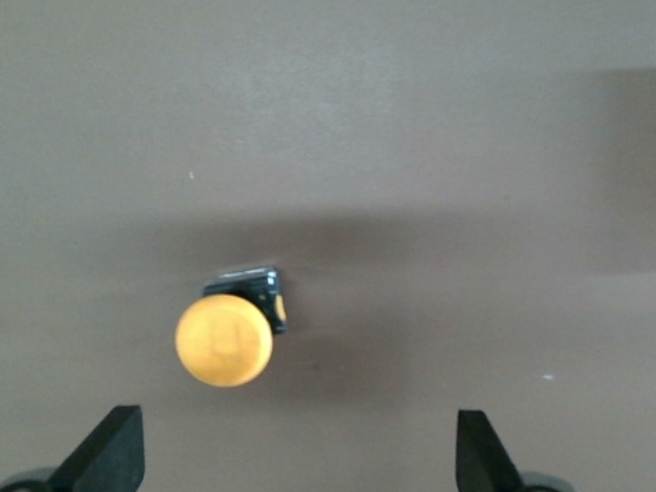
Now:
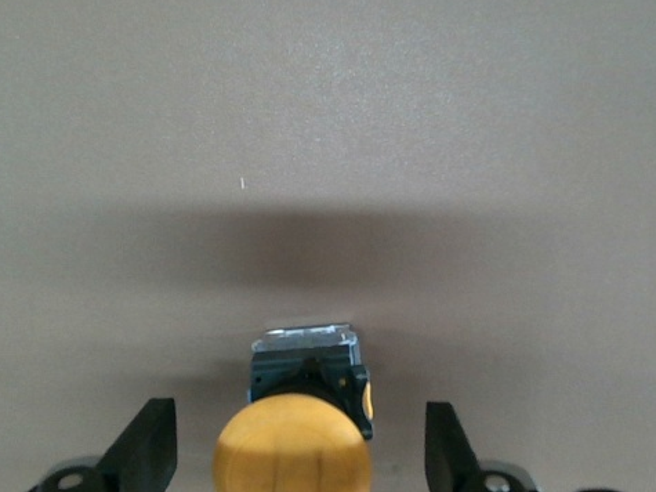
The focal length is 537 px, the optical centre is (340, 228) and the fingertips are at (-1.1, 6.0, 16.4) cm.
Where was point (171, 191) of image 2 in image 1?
[142, 184]
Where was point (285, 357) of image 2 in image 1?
[225, 285]
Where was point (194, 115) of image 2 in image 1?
[154, 131]
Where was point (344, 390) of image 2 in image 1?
[263, 302]
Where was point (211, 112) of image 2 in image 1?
[166, 128]
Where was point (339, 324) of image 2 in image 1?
[266, 266]
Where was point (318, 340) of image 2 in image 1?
[249, 276]
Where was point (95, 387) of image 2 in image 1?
[102, 325]
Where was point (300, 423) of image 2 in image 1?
[224, 308]
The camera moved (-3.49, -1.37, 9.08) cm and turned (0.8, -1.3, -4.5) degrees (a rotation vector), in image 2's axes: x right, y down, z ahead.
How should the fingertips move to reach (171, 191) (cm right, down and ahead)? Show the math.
Match in image 1: (142, 184)
Lens distortion: small
Corrected for the turn = (142, 184) rotated by (-0.8, 1.3, 4.5) degrees = (160, 177)
Shift in y = 177 - 191 = -14 px
Pixels from centre = 177 - 228 = -51 px
Depth = (focal length · move down - pixels from centre · move ahead) / shift = (537 · (-1.37) - (-51) · 9.08) / (-14) = (-735.69 - (-463.08)) / (-14) = -272.61 / (-14) = 19.5 cm
Right of the camera = (x - centre x) · depth / focal length = (171 - 340) · 19.5 / 537 = -6.1 cm
Down from the camera = (y - centre y) · depth / focal length = (191 - 228) · 19.5 / 537 = -1.3 cm
From the fingertips = (right, down, depth) - fingertips = (-6.1, -1.3, 19.5) - (-1.1, 6.0, 16.4) = (-5.0, -7.3, 3.1) cm
Between the fingers? no
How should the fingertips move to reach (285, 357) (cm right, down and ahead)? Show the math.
Match in image 1: (225, 285)
Lens distortion: small
Corrected for the turn = (225, 285) rotated by (-0.8, 1.3, 4.5) degrees = (233, 284)
Shift in y = 284 - 357 = -73 px
Pixels from centre = 284 - 228 = 56 px
Depth = (focal length · move down - pixels from centre · move ahead) / shift = (537 · (-1.37) - 56 · 9.08) / (-73) = (-735.69 - 508.48) / (-73) = -1244.17 / (-73) = 17.0 cm
Right of the camera = (x - centre x) · depth / focal length = (285 - 340) · 17.0 / 537 = -1.7 cm
Down from the camera = (y - centre y) · depth / focal length = (357 - 228) · 17.0 / 537 = 4.1 cm
From the fingertips = (right, down, depth) - fingertips = (-1.7, 4.1, 17.0) - (-1.1, 6.0, 16.4) = (-0.6, -1.9, 0.6) cm
Between the fingers? no
